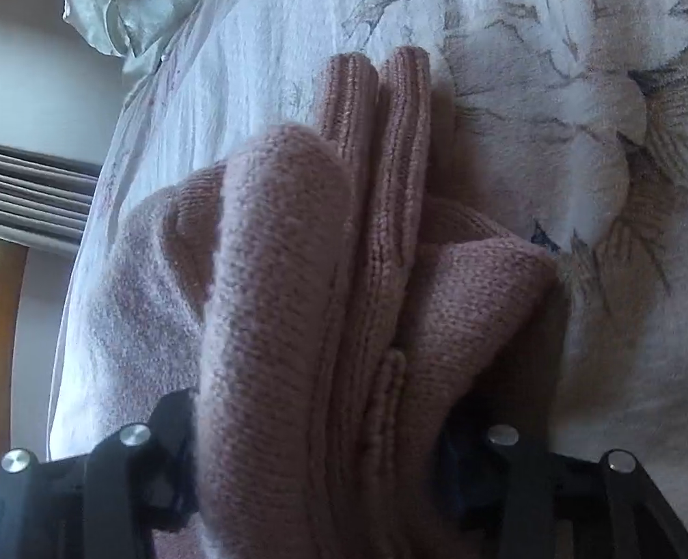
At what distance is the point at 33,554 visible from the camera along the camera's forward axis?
4.5cm

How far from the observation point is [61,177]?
1.248m

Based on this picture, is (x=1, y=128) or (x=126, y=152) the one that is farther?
(x=1, y=128)

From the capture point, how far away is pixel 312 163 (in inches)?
3.42

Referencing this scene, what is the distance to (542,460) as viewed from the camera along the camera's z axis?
0.072 metres

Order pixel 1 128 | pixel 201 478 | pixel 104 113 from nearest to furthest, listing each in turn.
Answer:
pixel 201 478 → pixel 1 128 → pixel 104 113

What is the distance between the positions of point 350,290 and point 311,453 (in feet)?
0.123

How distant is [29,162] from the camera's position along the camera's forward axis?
117.7 centimetres

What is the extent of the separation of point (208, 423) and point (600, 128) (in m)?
0.119

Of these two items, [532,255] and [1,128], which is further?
[1,128]

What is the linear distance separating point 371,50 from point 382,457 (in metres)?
0.171

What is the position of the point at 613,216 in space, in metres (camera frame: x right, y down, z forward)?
(0.069, -0.015, 0.090)

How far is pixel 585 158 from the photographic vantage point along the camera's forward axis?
95 mm

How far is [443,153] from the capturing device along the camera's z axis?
0.448 feet

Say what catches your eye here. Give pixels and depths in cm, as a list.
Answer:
- flowered bedspread (624, 79): 8.5 cm
- sweater (318, 285): 8.7 cm

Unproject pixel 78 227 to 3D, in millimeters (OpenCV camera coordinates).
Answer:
(-952, -177, 1284)

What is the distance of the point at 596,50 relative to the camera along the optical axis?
0.298 ft

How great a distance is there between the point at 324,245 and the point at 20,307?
5.383ft
